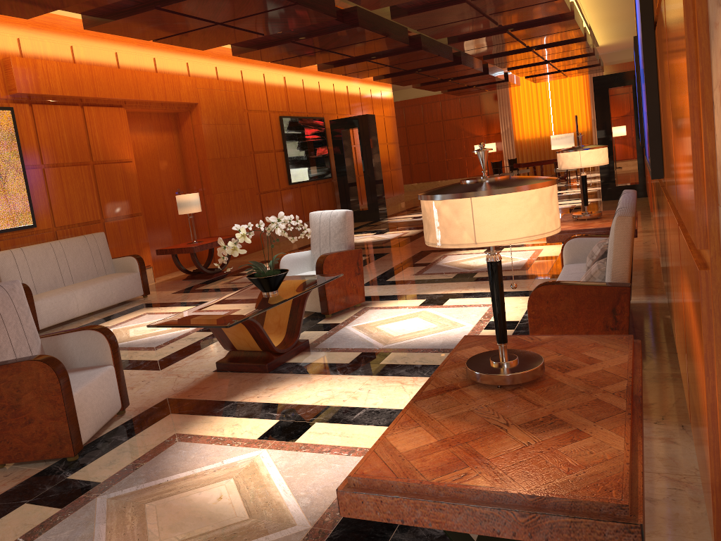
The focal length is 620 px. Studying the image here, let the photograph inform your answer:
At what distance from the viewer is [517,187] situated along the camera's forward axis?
6.12ft

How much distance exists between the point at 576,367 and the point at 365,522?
3.40 ft

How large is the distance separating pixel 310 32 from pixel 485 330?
5.92m

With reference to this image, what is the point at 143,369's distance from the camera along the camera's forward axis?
4.98 metres

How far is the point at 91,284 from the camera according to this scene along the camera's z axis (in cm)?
751

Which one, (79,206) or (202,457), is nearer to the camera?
(202,457)

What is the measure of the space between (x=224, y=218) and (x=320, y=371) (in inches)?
277

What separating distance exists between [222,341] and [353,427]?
170 centimetres

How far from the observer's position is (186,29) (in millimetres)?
7677

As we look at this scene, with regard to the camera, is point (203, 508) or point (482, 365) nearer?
point (482, 365)

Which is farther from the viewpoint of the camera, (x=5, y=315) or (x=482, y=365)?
(x=5, y=315)

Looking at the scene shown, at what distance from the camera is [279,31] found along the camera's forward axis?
331 inches

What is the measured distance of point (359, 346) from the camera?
15.9 feet

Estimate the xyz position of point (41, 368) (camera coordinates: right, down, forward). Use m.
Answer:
(-1.68, 0.64, 3.28)

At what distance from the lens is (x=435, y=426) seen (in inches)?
72.6

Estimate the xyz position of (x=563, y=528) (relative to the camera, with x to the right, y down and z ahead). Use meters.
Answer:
(0.45, 0.62, 1.38)

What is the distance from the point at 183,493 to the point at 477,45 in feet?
34.4

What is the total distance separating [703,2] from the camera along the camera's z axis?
138 centimetres

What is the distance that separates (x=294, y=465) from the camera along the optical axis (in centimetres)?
301

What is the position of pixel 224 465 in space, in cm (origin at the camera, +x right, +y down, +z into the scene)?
(-68, 110, 312)

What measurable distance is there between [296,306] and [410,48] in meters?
7.79

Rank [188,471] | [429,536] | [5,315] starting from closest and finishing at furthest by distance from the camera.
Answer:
[429,536]
[188,471]
[5,315]

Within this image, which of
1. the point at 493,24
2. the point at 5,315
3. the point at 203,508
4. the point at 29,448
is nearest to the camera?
the point at 203,508
